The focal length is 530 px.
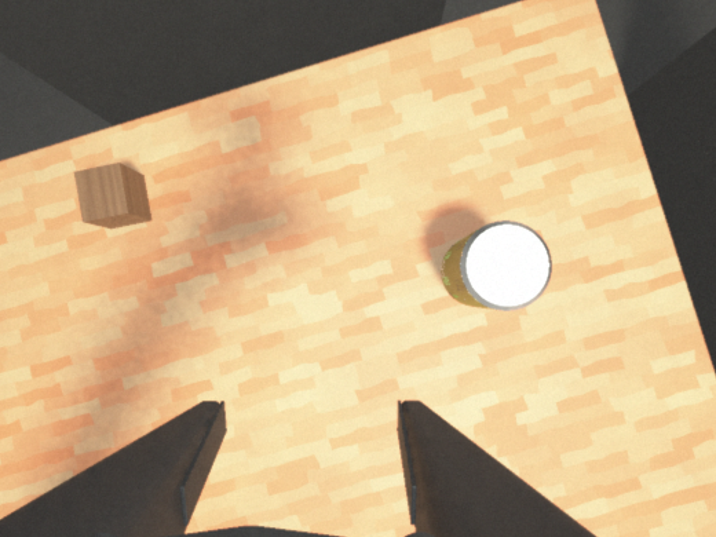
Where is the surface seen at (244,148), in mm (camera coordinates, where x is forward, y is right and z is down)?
(515, -111, -118)

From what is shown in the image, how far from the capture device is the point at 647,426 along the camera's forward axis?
0.492 m

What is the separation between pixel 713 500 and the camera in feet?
1.598

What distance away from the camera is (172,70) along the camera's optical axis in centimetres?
98.5

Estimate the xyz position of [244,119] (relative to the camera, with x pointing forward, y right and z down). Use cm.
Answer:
(51.6, -11.1, -14.6)

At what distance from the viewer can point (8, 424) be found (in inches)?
20.06

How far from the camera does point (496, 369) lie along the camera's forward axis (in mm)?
498

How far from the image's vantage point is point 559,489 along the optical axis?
0.491 m

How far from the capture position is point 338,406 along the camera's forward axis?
501 mm

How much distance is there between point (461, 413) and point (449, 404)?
15 mm

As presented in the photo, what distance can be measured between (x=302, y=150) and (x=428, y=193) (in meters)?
0.129

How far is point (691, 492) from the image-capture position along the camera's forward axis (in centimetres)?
48.8

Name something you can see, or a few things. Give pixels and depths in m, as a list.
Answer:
- block (112, 196): 0.464 m
- can (497, 267): 0.381 m
